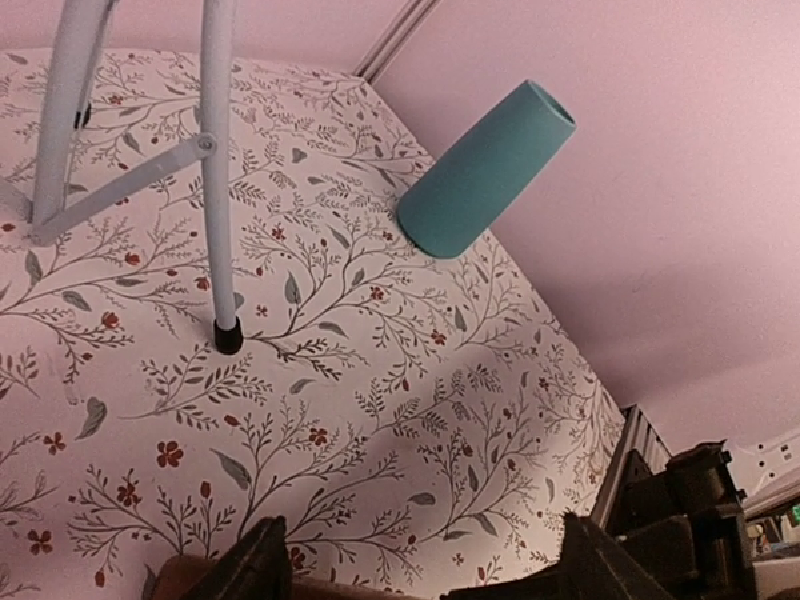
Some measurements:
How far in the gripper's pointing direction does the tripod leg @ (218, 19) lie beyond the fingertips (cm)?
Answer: Roughly 10.7 cm ahead of the tips.
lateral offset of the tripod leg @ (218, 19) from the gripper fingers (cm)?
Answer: About 7.8 cm to the left, I think.
